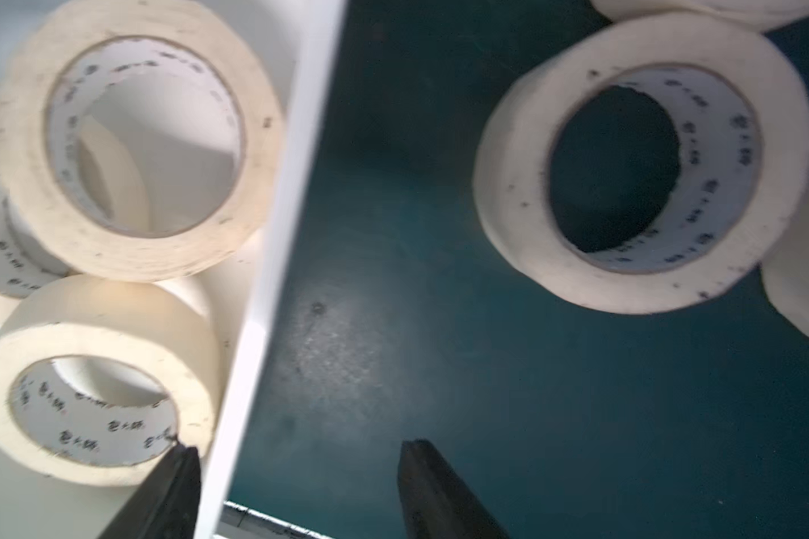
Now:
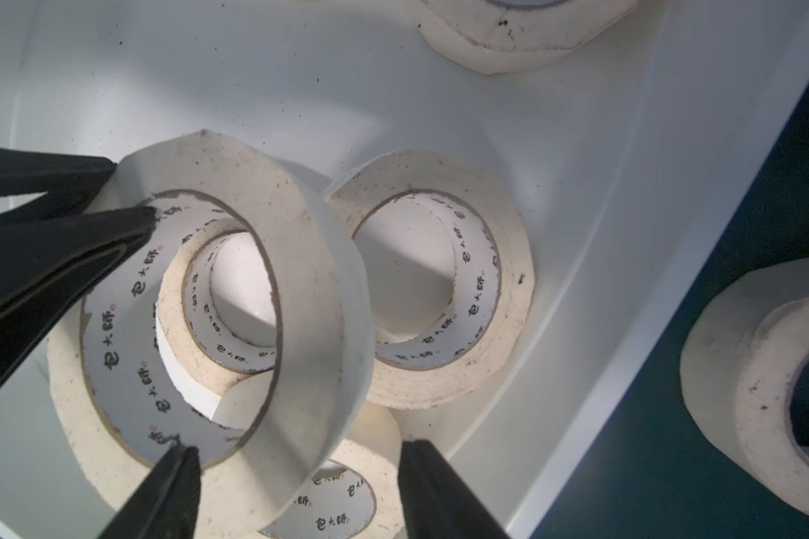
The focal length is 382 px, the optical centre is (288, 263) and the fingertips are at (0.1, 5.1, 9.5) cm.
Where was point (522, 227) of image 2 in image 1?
[259, 66]
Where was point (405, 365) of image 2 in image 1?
[147, 234]
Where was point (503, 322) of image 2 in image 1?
[254, 172]
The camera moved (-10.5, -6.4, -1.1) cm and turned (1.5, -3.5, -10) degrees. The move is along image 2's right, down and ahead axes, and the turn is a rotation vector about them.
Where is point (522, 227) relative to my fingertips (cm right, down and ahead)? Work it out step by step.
In image 1: (259, 66)
Lens distortion: small
Corrected for the turn = (259, 66) rotated by (-1.5, 3.5, 10) degrees = (316, 78)
Disparity in x = 316 − 522 = -206 px
Pixels from centre = 316 − 288 = 28 px
Depth = (focal length × move right − pixels from centre × move ahead) ÷ disparity = (382 × (-10.5) − 28 × (-1.1)) ÷ (-206) = (-4011 − (-30.8)) ÷ (-206) = -3980.2 ÷ (-206) = 19.3 cm
Right of the camera = (x − centre x) × depth ÷ focal length = (522 − 288) × 19.3 ÷ 382 = 11.8 cm
Down from the camera = (y − centre y) × depth ÷ focal length = (227 − 263) × 19.3 ÷ 382 = -1.8 cm
Offset = (right, down, depth) − fingertips = (11.8, -1.8, 19.3) − (0.1, 5.1, 9.5) = (11.7, -6.9, 9.8) cm
Is that point where the fingertips would close? no
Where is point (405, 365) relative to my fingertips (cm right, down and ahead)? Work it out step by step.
In image 1: (147, 234)
Lens distortion: small
Corrected for the turn = (147, 234) rotated by (-1.5, 3.5, 10) degrees = (179, 223)
Disparity in x = 179 − 405 = -226 px
Pixels from centre = 179 − 288 = -109 px
Depth = (focal length × move right − pixels from centre × move ahead) ÷ disparity = (382 × (-10.5) − (-109) × (-1.1)) ÷ (-226) = (-4011 − 119.9) ÷ (-226) = -4130.9 ÷ (-226) = 18.3 cm
Right of the camera ≈ 5.6 cm
Down from the camera ≈ 4.6 cm
Offset = (right, down, depth) − fingertips = (5.6, 4.6, 18.3) − (0.1, 5.1, 9.5) = (5.5, -0.5, 8.8) cm
Is that point where the fingertips would close? no
